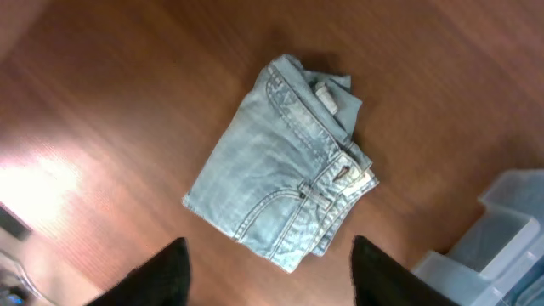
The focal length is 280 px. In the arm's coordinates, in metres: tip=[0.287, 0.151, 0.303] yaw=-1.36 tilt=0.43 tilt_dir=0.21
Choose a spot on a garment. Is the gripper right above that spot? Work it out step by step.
Garment: at (286, 178)
Going straight down, the gripper lands at: (271, 173)
Offset right in the picture ≈ 0.020 m
Offset up in the picture ≈ -0.006 m
Picture right, in the arm's axes = (cos(yaw), sin(yaw)) = (cos(-1.36), sin(-1.36)) = (0.209, -0.978)
Picture up, in the arm's axes = (-sin(yaw), cos(yaw)) = (0.978, 0.209)
Move = offset right × picture right + offset up × picture up = 0.020 × (0.209, -0.978) + (-0.006) × (0.978, 0.209) = (-0.002, -0.021) m
Target = tip + move = (0.287, 0.151) + (-0.002, -0.021) = (0.285, 0.130) m
Length of the move = √((-0.002)² + (-0.021)²) = 0.021 m
Lined up (within 0.02 m)? 0.021 ≥ 0.02, so no
